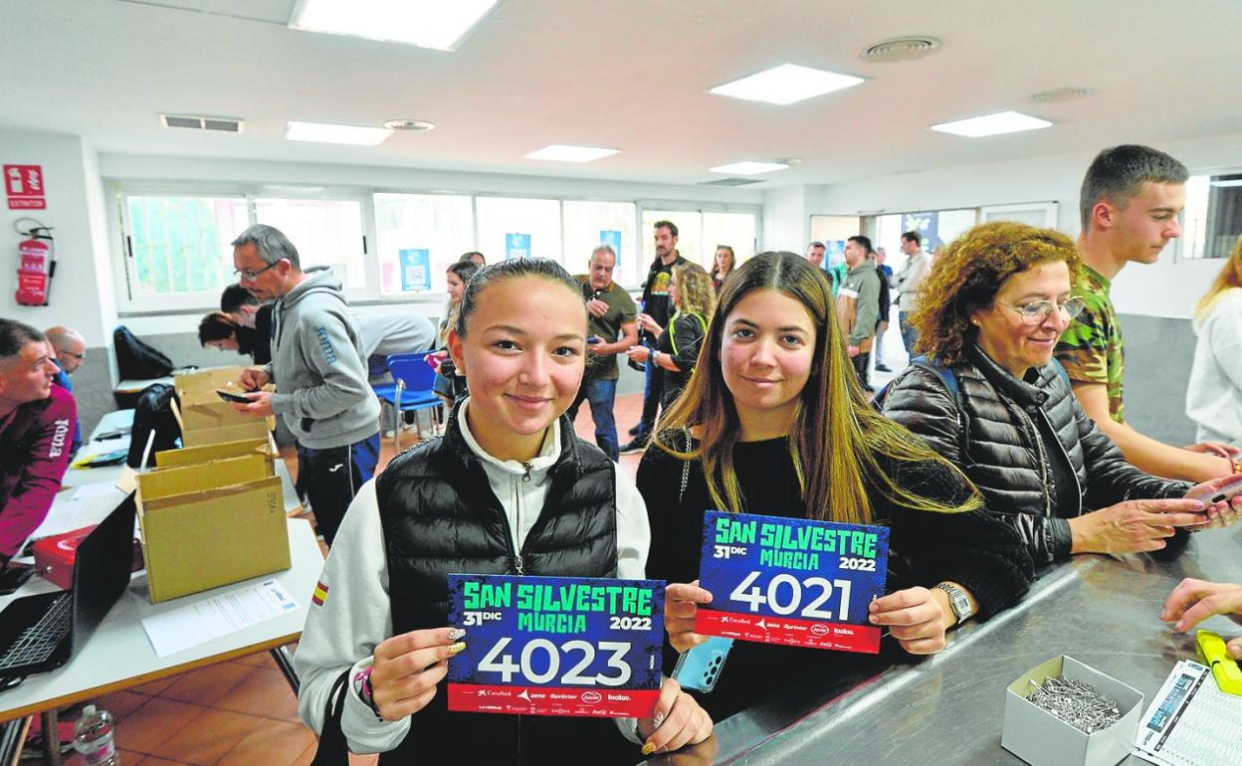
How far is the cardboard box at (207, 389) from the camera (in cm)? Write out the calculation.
Edge pixels: (173, 384), (240, 376)
Real size ~ 34.3 cm
Size in the image = sqrt((240 - 173)**2 + (384 - 376)**2) = 67 px
Focal length ~ 630 px
Depth = focal length * real size / size in the image = 630 * 34.3 / 67 = 322.5 cm
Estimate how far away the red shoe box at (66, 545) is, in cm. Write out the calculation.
Edge pixels: (35, 568), (141, 542)
Real size ~ 32.8 cm
Size in the image = sqrt((141 - 35)**2 + (568 - 542)**2) = 109 px
Depth = focal length * real size / size in the image = 630 * 32.8 / 109 = 189.6 cm
